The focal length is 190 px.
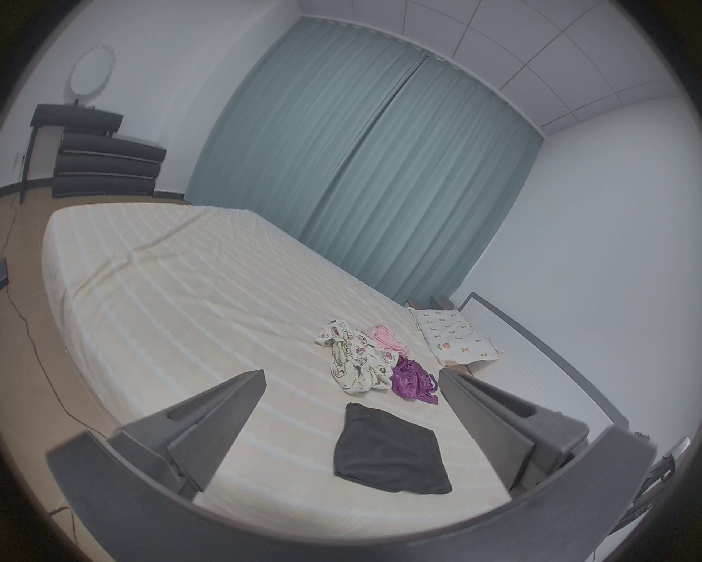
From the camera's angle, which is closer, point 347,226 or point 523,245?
point 523,245

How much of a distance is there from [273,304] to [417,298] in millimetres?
1625

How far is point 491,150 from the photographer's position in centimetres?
139.7

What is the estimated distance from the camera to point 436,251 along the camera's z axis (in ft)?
5.733

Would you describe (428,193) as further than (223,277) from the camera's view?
Yes

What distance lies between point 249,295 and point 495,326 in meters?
1.414

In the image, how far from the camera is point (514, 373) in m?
0.743

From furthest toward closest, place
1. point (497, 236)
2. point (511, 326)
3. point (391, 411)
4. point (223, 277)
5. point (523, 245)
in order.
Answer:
point (497, 236) > point (523, 245) > point (511, 326) > point (223, 277) > point (391, 411)

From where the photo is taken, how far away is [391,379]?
572mm

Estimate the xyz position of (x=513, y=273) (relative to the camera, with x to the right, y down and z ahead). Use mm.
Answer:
(1227, -55, 1151)

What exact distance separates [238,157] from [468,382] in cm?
244.9

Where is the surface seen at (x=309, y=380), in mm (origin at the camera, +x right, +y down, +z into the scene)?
(-105, 255, 448)

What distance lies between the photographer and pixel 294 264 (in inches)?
41.59

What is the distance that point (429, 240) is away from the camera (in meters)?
1.710

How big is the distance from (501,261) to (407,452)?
162.9 centimetres

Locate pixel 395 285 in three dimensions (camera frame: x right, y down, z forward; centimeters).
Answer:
(44.8, 4.8, 186.7)

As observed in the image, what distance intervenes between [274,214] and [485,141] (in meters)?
2.290

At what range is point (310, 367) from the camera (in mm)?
486

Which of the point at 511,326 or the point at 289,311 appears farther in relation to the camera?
the point at 511,326

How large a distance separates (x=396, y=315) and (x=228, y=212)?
1381 millimetres

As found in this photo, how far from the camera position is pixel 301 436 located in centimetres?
30.6

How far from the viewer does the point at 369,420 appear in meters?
0.393

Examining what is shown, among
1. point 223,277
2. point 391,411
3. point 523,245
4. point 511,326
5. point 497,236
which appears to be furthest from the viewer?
point 497,236
